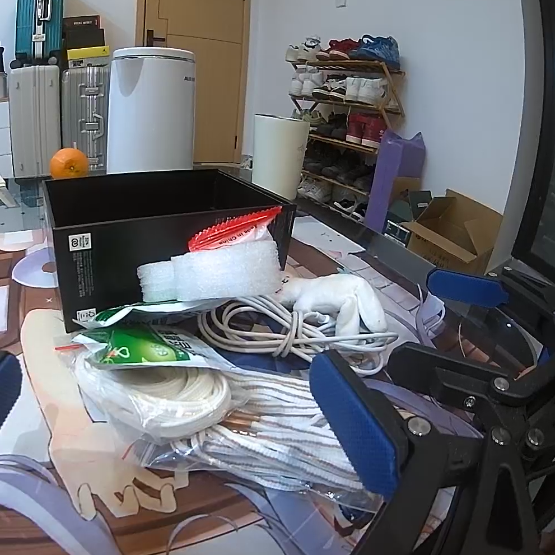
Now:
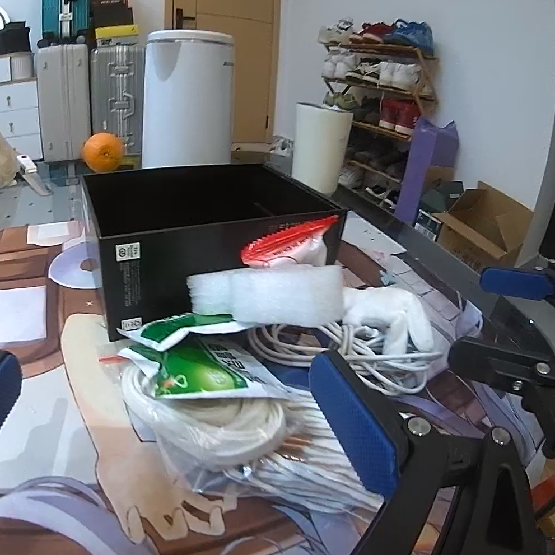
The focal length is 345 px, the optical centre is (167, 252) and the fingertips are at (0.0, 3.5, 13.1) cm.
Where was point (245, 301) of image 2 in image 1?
[187, 281]
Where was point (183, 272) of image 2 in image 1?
[134, 263]
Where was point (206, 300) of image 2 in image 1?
[155, 288]
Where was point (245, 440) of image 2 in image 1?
[188, 410]
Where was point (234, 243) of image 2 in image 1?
[182, 234]
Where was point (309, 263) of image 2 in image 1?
[248, 244]
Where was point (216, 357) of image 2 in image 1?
[163, 338]
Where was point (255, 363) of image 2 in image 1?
[204, 346]
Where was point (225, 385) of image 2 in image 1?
[167, 357]
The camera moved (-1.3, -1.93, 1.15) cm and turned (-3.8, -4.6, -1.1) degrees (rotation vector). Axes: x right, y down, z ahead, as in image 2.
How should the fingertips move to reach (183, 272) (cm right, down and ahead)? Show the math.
Match in image 1: (134, 263)
Lens distortion: small
Without the rotation = (134, 263) rotated by (3.8, 4.6, 1.1) degrees = (162, 240)
Parallax in y = 240 - 272 = -32 px
Pixels from centre = 240 - 252 = -12 px
Depth = (focal length * move down - pixels from centre * move ahead) / parallax = (345 * (-1.93) - (-12) * 1.15) / (-32) = (-665.85 - (-13.8)) / (-32) = -652.05 / (-32) = 20.4 cm
Right of the camera = (x - centre x) * depth / focal length = (183 - 167) * 20.4 / 345 = 0.9 cm
Down from the camera = (y - centre y) * depth / focal length = (272 - 252) * 20.4 / 345 = 1.2 cm
From the fingertips = (right, down, depth) - fingertips = (0.9, 1.2, 20.4) - (0.0, 3.5, 13.1) = (0.9, -2.3, 7.3) cm
If I closed now, would that point be between the fingertips? no
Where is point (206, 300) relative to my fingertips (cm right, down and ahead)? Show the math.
Match in image 1: (155, 288)
Lens distortion: small
Without the rotation = (155, 288) rotated by (3.8, 4.6, 1.1) degrees = (182, 265)
Parallax in y = 265 - 300 = -35 px
Pixels from centre = 265 - 252 = 13 px
Depth = (focal length * move down - pixels from centre * move ahead) / parallax = (345 * (-1.93) - 13 * 1.15) / (-35) = (-665.85 - 14.95) / (-35) = -680.8 / (-35) = 19.5 cm
Right of the camera = (x - centre x) * depth / focal length = (206 - 167) * 19.5 / 345 = 2.2 cm
Down from the camera = (y - centre y) * depth / focal length = (300 - 252) * 19.5 / 345 = 2.7 cm
From the fingertips = (right, down, depth) - fingertips = (2.2, 2.7, 19.5) - (0.0, 3.5, 13.1) = (2.2, -0.8, 6.4) cm
If I closed now, would that point be between the fingertips? no
